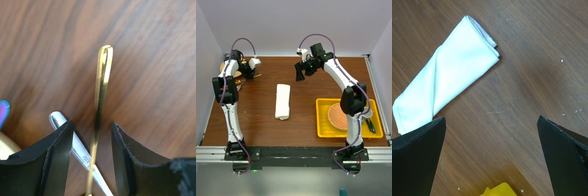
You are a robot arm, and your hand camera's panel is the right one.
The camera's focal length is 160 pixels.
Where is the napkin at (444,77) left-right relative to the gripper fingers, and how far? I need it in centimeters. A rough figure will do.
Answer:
left 9 cm
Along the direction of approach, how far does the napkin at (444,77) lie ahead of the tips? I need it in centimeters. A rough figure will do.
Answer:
14 cm
